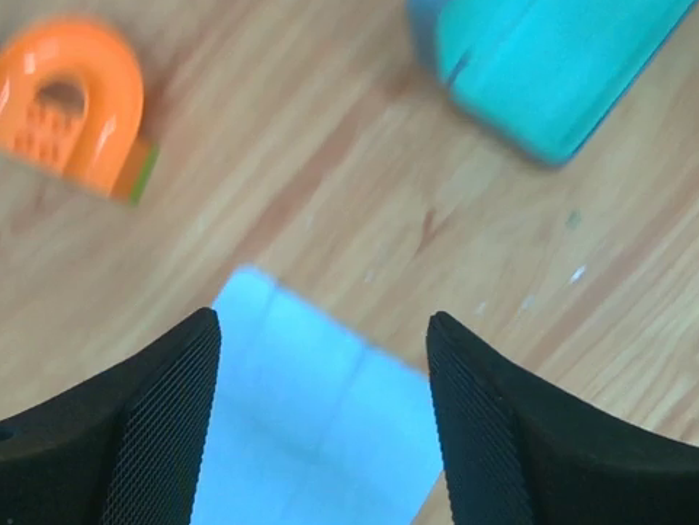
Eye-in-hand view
1. How far is the spot at (241, 63) from me, looking through this camera?
approximately 329 millimetres
2. Say the depth of the spot at (480, 470).
approximately 100 millimetres
3. Find the depth of the spot at (169, 188).
approximately 328 millimetres
4. Order the spot at (209, 364) and the spot at (256, 284) by distance to the camera: which is closest?
the spot at (209, 364)
